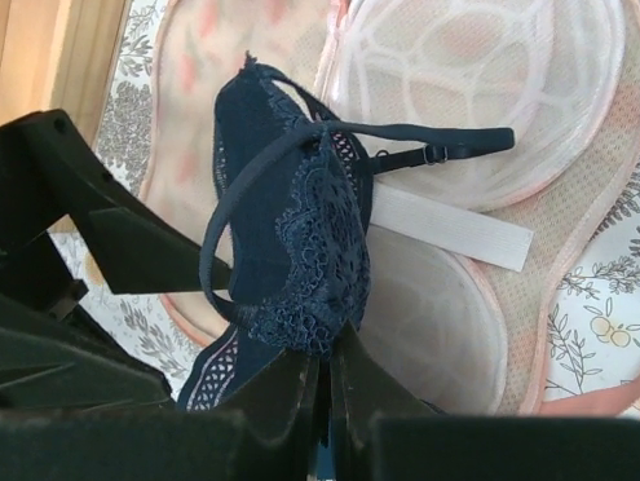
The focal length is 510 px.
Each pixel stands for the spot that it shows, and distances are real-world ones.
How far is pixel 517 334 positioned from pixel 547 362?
0.076ft

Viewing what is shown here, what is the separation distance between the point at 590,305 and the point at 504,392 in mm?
67

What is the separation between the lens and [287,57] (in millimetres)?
353

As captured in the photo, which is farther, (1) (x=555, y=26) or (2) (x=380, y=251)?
(2) (x=380, y=251)

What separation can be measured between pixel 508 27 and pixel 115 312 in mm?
429

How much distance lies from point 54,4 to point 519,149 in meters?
0.502

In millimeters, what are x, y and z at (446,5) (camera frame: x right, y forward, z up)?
(68, 274, 126)

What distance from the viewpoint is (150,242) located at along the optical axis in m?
0.255

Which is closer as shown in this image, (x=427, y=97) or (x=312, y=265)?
(x=312, y=265)

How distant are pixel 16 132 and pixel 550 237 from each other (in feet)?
0.854

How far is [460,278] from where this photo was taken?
26.7 cm

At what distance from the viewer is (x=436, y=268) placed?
279 millimetres

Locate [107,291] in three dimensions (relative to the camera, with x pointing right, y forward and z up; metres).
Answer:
(-0.214, 0.514, -0.052)

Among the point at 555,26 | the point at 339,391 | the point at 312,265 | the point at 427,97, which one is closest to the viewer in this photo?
the point at 339,391

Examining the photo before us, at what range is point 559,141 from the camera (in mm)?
236

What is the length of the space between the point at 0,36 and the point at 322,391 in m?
0.673

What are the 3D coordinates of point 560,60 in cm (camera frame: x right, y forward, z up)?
(11.4, 23.9, 8.5)

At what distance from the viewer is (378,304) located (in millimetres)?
313

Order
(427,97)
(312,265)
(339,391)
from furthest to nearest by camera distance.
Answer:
1. (427,97)
2. (312,265)
3. (339,391)

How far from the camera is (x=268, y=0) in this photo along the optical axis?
14.11 inches

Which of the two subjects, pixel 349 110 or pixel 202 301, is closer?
pixel 349 110

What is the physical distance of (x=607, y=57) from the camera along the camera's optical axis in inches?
8.66

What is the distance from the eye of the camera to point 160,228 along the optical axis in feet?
0.827
